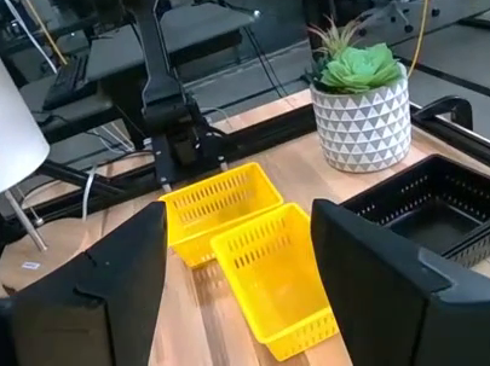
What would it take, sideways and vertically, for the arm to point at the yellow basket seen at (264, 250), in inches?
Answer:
2.4 to the right; 9.0 down
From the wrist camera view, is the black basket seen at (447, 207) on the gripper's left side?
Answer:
nope
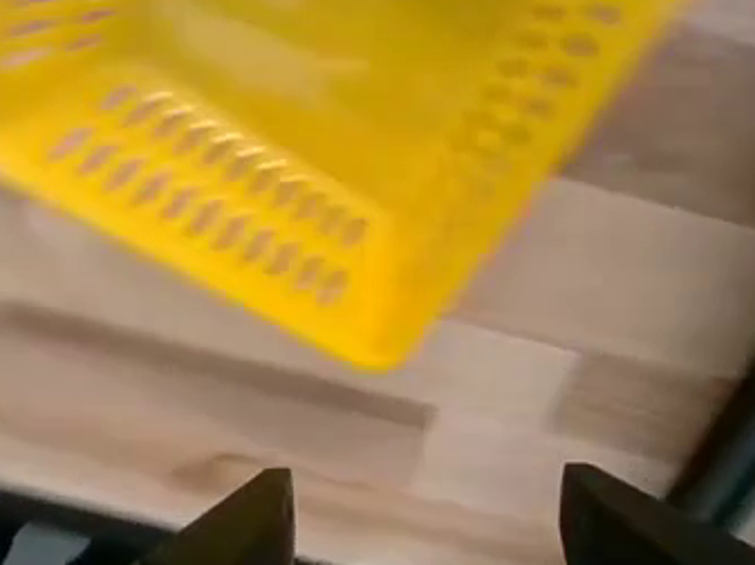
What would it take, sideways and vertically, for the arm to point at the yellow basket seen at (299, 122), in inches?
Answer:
1.1 to the left; 2.0 up
